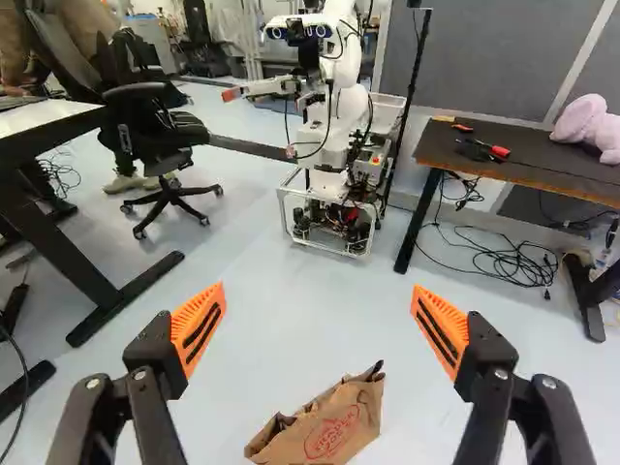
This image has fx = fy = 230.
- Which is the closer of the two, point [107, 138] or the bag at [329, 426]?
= bag at [329, 426]
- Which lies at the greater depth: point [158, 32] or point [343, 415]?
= point [158, 32]
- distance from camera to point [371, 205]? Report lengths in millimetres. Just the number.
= 1033
